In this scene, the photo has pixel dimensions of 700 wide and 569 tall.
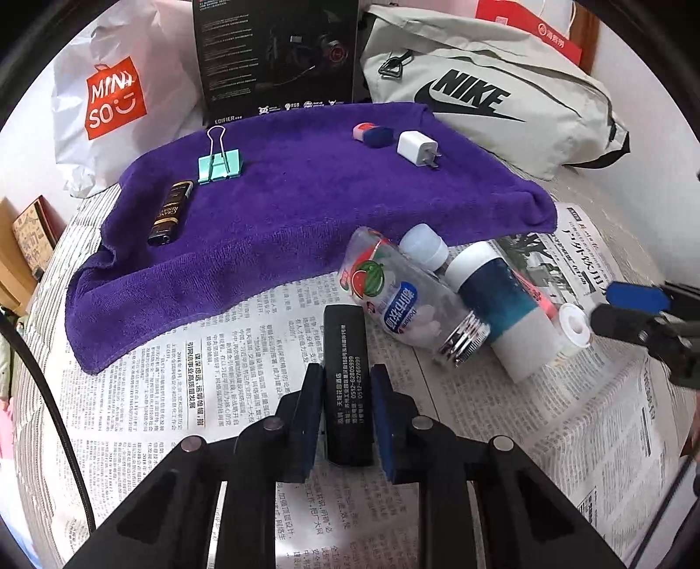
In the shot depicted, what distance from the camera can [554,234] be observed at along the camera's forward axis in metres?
0.195

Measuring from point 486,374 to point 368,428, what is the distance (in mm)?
73

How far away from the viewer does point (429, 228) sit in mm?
146

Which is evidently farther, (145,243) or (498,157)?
(498,157)

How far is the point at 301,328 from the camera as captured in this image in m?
0.142

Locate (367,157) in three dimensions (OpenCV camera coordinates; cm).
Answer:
(2.1, -14.2, 23.3)

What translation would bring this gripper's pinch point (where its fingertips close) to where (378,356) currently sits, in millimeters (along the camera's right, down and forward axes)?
(17, -8, 4)

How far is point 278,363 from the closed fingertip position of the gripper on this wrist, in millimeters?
34

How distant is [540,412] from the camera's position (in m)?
0.112

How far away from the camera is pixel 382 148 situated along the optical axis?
24.7 cm

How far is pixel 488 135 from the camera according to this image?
0.852 feet

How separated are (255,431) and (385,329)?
82 millimetres

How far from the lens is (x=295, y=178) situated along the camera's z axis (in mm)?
208

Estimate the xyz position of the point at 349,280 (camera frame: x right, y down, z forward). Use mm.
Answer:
(2, -12, 136)

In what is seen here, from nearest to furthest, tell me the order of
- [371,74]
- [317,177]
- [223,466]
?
1. [223,466]
2. [317,177]
3. [371,74]

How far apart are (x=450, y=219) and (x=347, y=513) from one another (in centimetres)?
17.0

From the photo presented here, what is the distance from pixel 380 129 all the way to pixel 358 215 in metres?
0.172

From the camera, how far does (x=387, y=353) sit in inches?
5.32

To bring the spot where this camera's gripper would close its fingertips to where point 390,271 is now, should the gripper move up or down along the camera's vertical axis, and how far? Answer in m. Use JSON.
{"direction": "up", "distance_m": 0.050}

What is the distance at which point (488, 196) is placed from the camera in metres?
0.153

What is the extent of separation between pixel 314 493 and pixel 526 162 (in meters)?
0.402

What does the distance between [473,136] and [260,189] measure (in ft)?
0.921

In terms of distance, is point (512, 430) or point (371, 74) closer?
point (512, 430)

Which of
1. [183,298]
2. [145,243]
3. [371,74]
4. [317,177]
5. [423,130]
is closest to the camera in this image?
[183,298]

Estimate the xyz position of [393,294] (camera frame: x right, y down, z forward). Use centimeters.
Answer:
(2.2, -0.4, 12.0)

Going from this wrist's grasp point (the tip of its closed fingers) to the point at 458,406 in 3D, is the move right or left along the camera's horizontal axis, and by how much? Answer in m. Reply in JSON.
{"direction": "right", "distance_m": 0.056}

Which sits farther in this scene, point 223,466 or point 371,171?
point 371,171
